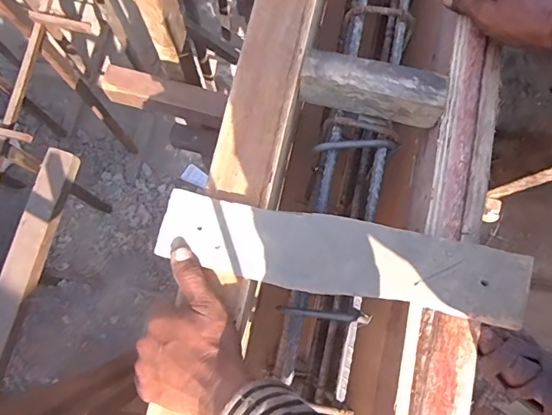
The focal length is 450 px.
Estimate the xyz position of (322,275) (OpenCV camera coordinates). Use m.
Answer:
(0.044, 0.064, 0.419)

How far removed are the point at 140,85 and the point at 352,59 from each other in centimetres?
56.4

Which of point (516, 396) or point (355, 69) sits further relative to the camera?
point (516, 396)

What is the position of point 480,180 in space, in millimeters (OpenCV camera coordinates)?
(207, -27, 457)

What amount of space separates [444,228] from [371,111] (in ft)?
0.491

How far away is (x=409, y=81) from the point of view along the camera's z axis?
1.483 feet

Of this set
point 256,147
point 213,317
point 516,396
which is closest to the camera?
point 213,317

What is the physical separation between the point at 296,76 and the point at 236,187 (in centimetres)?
13.5

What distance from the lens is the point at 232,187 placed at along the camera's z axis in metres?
0.453

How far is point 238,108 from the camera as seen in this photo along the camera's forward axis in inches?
18.31

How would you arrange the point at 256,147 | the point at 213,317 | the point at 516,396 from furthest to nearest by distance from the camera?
1. the point at 516,396
2. the point at 256,147
3. the point at 213,317

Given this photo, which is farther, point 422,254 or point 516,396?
point 516,396

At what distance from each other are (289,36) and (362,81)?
0.099 metres

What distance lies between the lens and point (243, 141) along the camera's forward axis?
45.6cm

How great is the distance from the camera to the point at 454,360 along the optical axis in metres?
0.416

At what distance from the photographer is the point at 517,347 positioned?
585 millimetres

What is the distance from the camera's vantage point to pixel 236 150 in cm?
45.7

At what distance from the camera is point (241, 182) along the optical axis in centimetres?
45.5

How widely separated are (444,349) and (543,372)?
25.5cm

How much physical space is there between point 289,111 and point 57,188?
1558 millimetres

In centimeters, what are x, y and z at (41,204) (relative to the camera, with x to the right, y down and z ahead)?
(-91.0, -1.3, 173.3)

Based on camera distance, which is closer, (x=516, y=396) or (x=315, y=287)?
(x=315, y=287)

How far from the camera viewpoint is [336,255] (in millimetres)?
422
